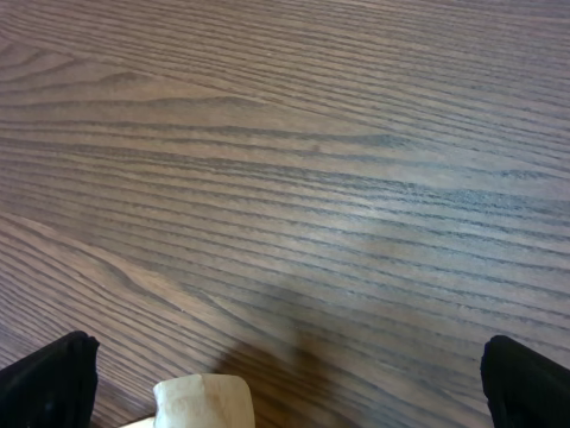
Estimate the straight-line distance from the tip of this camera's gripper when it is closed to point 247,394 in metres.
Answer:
0.116

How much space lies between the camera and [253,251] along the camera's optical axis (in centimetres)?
22.5

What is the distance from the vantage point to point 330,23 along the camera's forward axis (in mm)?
233

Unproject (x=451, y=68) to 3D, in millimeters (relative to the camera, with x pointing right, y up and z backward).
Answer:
(93, 81, -210)

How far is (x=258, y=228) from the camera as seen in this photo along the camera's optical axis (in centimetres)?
22.7

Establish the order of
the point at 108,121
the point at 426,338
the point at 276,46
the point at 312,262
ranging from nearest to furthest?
the point at 426,338 → the point at 312,262 → the point at 276,46 → the point at 108,121

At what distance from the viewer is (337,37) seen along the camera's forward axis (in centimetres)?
23.1

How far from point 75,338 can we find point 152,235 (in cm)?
16.3

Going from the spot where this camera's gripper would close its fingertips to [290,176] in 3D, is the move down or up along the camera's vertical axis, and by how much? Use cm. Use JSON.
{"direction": "up", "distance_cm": 5.6}

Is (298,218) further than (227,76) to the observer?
No

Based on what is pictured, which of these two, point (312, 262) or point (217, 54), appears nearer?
point (312, 262)

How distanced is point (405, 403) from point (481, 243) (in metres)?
0.090

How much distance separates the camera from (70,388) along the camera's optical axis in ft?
0.275

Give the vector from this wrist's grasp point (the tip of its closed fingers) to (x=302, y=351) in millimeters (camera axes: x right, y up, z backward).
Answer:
(7, -40, -115)

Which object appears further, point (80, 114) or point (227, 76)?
point (80, 114)

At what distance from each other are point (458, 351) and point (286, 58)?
19.2 centimetres

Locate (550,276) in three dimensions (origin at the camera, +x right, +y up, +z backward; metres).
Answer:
(0.130, -0.031, -0.183)

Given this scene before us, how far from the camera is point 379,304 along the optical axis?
0.202 meters

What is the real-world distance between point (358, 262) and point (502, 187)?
0.277 feet

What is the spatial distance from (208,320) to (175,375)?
38 millimetres

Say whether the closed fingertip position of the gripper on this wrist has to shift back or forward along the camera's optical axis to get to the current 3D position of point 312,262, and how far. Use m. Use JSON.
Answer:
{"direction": "forward", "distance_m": 0.120}

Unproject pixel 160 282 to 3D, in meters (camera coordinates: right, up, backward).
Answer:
(-0.076, -0.042, -0.239)

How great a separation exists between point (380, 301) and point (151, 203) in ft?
0.502

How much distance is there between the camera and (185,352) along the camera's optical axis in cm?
22.8

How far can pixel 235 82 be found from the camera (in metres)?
0.245

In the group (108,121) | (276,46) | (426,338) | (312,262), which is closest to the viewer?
(426,338)

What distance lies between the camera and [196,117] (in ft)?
0.816
